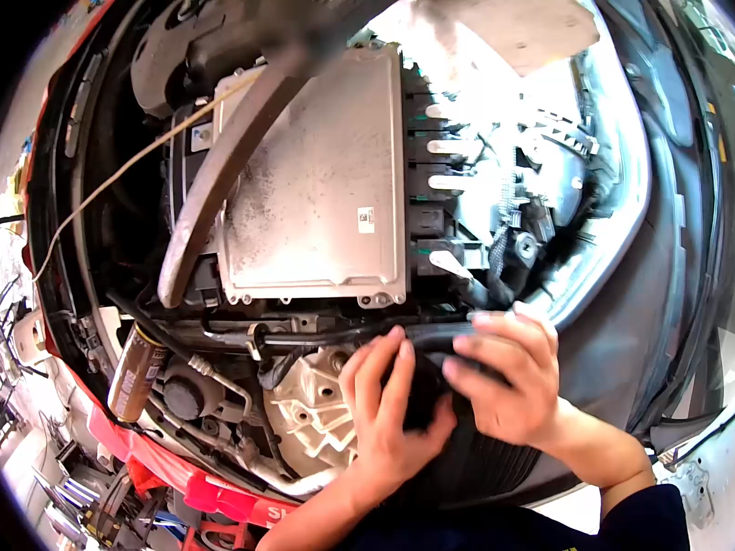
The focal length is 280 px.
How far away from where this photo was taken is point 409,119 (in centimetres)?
19.2

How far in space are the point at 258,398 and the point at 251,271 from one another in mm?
251

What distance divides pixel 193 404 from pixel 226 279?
0.733 ft

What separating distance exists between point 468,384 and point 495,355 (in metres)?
0.029

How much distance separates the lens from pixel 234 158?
0.559ft

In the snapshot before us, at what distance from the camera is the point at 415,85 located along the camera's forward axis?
0.185m

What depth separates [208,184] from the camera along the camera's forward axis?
6.92 inches

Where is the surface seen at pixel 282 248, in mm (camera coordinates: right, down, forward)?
(-69, -22, 223)

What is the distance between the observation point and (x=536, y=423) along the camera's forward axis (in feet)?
0.501

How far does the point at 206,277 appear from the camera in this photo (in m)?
0.248

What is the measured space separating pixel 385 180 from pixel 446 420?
0.202 meters

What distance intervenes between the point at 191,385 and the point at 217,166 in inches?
11.99

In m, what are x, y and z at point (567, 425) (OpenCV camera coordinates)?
(0.187, 0.142, 0.189)

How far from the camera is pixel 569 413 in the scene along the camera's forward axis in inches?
7.84

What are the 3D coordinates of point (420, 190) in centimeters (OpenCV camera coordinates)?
(3.9, -6.5, 20.5)

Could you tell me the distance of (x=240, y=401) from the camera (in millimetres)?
397

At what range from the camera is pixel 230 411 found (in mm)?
366

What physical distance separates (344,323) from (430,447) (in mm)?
143
